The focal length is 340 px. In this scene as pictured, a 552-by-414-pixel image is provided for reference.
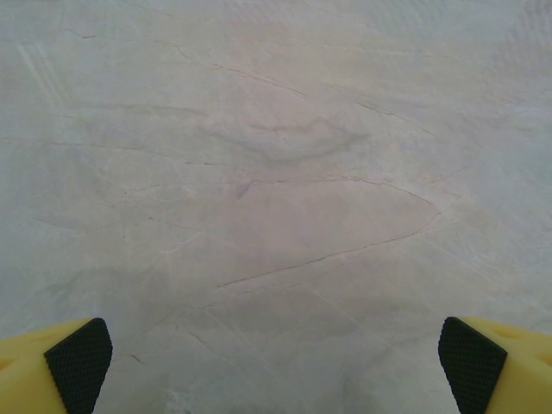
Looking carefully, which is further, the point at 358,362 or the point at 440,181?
the point at 440,181

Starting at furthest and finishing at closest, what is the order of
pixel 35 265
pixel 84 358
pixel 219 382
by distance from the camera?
pixel 35 265, pixel 219 382, pixel 84 358

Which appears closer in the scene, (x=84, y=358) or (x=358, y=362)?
(x=84, y=358)

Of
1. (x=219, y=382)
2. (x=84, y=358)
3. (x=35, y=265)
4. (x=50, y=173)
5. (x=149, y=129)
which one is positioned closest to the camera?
(x=84, y=358)

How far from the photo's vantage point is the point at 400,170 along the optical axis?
0.188 m

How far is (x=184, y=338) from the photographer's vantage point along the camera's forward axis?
132 millimetres

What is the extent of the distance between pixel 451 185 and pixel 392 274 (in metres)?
0.069

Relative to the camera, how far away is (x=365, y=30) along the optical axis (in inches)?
10.50

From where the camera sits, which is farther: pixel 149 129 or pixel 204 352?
pixel 149 129

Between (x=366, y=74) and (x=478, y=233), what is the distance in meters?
0.131

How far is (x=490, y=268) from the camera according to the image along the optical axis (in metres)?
0.158

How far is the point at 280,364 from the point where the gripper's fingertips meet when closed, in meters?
0.044

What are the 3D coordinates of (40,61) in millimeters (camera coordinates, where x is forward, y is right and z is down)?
(220, -151, -96)

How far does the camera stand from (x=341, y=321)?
0.140 m

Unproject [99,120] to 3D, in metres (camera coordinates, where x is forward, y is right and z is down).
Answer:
(0.195, -0.099, -0.051)

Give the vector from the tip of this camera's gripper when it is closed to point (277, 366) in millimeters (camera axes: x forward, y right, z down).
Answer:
(36, 2, 25)

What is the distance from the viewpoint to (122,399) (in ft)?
0.390

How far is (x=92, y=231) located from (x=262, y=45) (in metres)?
0.176

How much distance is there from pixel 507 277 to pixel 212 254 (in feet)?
0.449

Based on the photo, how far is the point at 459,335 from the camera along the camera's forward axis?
8.4cm

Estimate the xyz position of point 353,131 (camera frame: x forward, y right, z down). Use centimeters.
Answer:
(20.3, 4.9, -4.6)

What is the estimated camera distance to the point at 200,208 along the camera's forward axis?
166 mm

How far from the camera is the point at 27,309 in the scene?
0.440 feet

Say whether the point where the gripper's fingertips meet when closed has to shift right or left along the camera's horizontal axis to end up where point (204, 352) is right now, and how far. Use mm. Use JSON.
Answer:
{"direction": "left", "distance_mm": 26}

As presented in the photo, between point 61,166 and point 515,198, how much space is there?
0.242 meters

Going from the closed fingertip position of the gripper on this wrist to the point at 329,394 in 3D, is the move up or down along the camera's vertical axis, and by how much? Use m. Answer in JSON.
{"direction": "down", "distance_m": 0.034}

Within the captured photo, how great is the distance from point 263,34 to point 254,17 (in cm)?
2.5
